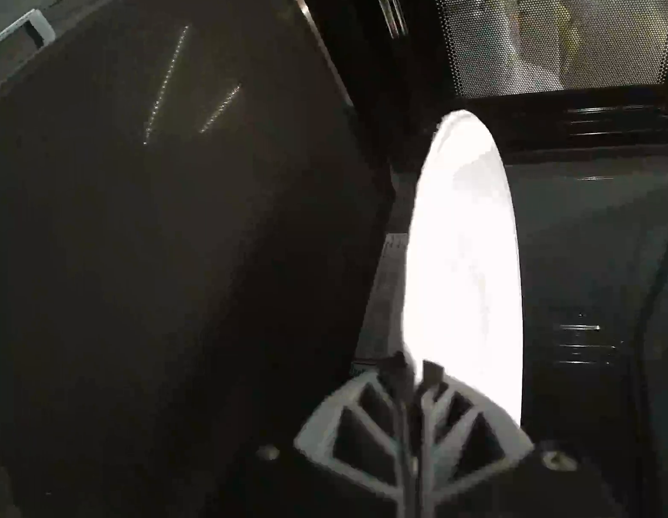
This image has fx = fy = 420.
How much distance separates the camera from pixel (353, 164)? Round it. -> About 33cm.
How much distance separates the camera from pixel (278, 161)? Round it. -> About 24cm.
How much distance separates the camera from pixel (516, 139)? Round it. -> About 32cm.
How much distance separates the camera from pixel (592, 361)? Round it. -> About 52cm.
